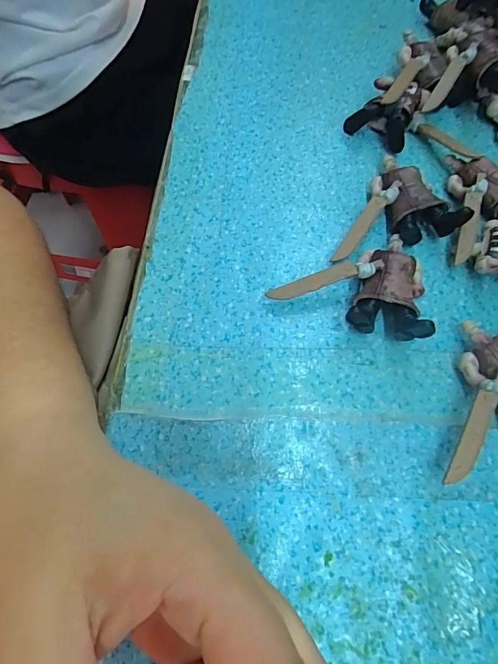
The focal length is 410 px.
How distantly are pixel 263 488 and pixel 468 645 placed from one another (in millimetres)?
95

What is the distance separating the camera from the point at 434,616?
6.25 inches

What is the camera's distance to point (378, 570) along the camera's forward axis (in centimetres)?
16.5

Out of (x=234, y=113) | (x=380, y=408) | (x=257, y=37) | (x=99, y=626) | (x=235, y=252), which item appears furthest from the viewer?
(x=257, y=37)

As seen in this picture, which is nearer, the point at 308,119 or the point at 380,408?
the point at 380,408

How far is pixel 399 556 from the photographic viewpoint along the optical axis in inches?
6.56

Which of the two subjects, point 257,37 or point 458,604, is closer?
point 458,604

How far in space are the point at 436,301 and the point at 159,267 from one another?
147 millimetres

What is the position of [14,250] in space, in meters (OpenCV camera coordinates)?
(-0.122, -0.042, 0.213)

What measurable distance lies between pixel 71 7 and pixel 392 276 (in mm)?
503

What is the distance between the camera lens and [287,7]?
319 mm

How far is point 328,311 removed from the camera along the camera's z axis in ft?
0.694

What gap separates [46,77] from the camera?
0.459 metres

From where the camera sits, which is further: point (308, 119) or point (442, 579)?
point (308, 119)

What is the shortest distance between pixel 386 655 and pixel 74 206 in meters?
1.195

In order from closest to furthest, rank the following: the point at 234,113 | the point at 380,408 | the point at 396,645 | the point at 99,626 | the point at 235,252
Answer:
the point at 99,626
the point at 396,645
the point at 380,408
the point at 235,252
the point at 234,113

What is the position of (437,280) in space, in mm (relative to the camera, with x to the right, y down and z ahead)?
(102, -28, 222)

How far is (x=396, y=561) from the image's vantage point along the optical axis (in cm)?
16.6

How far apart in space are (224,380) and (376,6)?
0.323 metres

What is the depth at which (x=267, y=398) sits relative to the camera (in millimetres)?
191

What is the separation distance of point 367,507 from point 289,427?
4.6cm

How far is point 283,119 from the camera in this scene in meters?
0.265

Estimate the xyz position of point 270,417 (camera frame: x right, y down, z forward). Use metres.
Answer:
(0.010, 0.039, 0.186)
